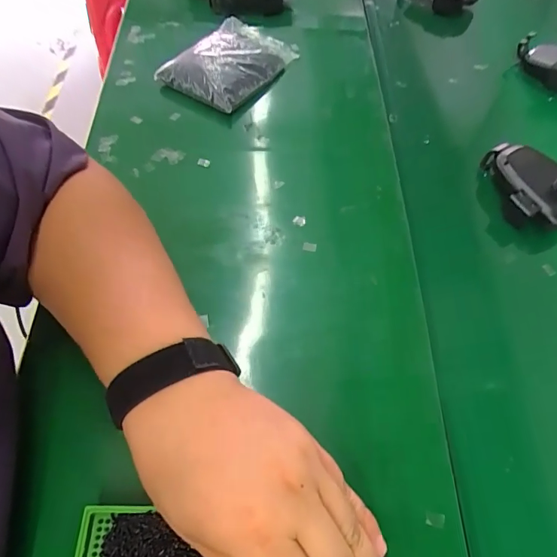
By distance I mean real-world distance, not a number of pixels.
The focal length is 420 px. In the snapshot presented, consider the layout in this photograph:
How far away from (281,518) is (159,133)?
1.657 feet

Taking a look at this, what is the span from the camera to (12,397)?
11.08 inches

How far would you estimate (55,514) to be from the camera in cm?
28.7

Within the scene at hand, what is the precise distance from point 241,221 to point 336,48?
0.325 metres

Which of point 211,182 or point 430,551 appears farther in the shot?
point 211,182

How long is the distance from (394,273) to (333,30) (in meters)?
0.387

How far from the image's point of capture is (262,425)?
0.219m

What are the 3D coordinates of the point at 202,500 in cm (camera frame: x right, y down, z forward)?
(-3.4, 10.0, 18.8)

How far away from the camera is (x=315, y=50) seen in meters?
0.574

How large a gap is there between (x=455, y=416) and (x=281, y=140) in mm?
405

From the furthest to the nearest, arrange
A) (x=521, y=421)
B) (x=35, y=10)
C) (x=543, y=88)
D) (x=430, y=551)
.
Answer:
1. (x=35, y=10)
2. (x=543, y=88)
3. (x=521, y=421)
4. (x=430, y=551)

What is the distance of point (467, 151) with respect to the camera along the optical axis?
0.493 m

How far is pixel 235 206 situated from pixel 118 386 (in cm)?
23.4

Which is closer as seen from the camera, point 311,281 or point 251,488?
point 251,488

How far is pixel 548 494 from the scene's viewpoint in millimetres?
483

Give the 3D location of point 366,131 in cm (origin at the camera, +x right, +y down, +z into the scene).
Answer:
(9.9, -16.5, 47.3)

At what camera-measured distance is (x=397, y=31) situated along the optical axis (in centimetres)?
64.2

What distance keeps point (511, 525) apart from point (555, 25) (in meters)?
0.840

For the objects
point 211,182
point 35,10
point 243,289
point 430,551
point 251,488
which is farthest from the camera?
point 35,10

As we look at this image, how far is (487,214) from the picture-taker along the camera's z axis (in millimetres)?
477

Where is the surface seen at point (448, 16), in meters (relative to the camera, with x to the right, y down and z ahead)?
(0.266, -0.408, 0.655)

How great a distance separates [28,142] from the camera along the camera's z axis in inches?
11.12

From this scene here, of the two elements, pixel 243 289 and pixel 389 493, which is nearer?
pixel 389 493
